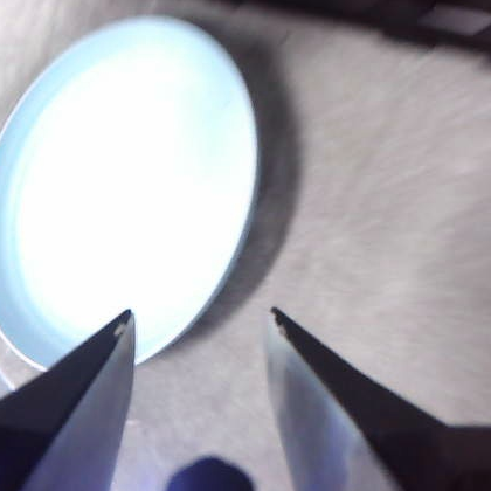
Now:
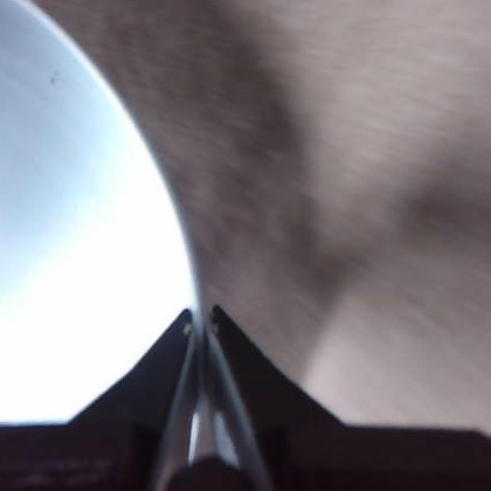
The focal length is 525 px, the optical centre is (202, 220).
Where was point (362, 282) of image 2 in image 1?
[358, 295]
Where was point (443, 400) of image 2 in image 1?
[406, 371]
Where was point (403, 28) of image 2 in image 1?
[384, 152]
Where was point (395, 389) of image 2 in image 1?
[376, 366]
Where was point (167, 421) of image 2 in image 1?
on the gripper
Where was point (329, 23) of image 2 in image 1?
[344, 149]
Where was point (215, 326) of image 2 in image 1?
on the gripper
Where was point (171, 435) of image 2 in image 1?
on the gripper
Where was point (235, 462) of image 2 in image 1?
on the gripper
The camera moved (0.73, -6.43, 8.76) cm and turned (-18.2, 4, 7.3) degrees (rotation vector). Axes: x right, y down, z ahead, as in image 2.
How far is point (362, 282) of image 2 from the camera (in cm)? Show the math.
In image 1: (358, 295)
Lens distortion: small
Corrected for the turn = (358, 295) rotated by (18.2, -4, -7.3) degrees = (318, 109)
Shift in y = 109 - 282 = -173 px
Pixels from centre = 109 - 220 = -111 px
Depth = (focal length * move down - pixels from centre * move ahead) / shift = (525 * (-6.43) - (-111) * 8.76) / (-173) = (-3375.75 - (-972.36)) / (-173) = -2403.39 / (-173) = 13.9 cm
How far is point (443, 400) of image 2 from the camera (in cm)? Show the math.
In image 1: (406, 371)
Lens distortion: small
Corrected for the turn = (406, 371) rotated by (18.2, -4, -7.3) degrees = (365, 176)
Shift in y = 176 - 400 = -224 px
Pixels from centre = 176 - 220 = -44 px
Depth = (focal length * move down - pixels from centre * move ahead) / shift = (525 * (-6.43) - (-44) * 8.76) / (-224) = (-3375.75 - (-385.44)) / (-224) = -2990.31 / (-224) = 13.3 cm
